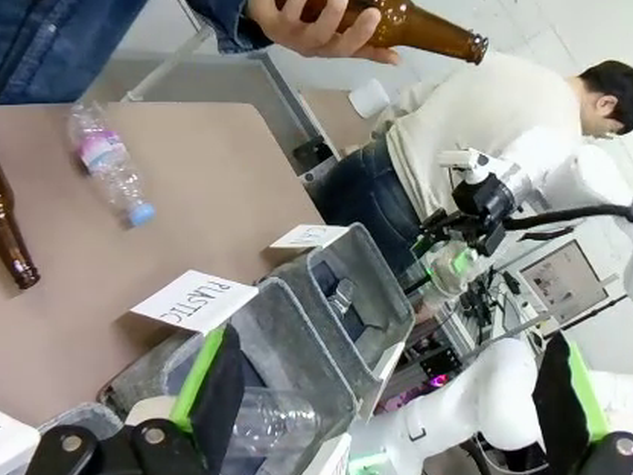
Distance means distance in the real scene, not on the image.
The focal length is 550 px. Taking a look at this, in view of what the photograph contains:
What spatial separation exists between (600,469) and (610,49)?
3537 mm

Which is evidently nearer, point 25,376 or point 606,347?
point 25,376

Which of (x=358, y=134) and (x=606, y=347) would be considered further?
(x=606, y=347)

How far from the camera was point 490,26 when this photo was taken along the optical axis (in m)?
3.19

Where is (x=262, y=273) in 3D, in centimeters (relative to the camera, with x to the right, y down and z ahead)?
(-8.7, 5.7, 88.0)

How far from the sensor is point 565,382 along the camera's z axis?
0.12m

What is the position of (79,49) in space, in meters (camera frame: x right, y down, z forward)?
(-0.306, -0.236, 0.635)

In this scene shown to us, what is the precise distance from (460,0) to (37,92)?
3.14 m

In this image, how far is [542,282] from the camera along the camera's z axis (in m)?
2.78

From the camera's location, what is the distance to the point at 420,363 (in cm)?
219.5

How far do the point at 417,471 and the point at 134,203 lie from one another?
2.455 feet

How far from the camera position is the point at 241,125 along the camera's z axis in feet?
3.54

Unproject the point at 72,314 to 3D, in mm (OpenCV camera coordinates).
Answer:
(-259, 83, 544)

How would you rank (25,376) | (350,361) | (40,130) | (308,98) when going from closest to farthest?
1. (25,376)
2. (40,130)
3. (350,361)
4. (308,98)

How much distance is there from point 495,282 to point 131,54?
2131mm

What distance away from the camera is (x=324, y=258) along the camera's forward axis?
3.440ft

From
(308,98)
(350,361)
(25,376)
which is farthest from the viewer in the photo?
(308,98)

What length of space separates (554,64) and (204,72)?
2106mm

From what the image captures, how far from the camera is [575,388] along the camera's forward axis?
0.11m

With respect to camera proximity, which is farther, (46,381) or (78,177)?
(78,177)

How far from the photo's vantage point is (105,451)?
0.315 feet

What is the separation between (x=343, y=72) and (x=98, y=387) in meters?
3.21

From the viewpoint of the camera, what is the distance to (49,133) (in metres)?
0.63
